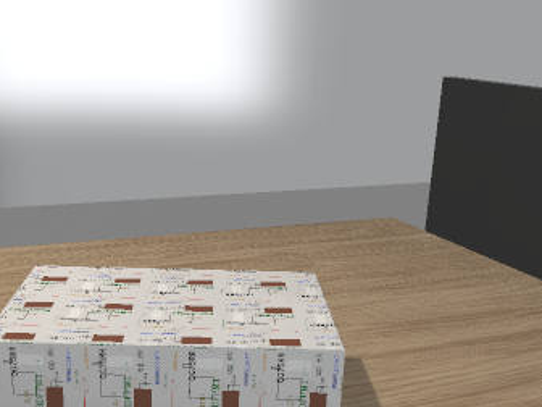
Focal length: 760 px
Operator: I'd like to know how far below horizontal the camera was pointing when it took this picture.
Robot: 13 deg
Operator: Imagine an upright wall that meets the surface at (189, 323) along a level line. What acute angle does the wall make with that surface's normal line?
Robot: 0 deg
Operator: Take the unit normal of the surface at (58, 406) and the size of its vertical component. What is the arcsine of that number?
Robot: 0 deg
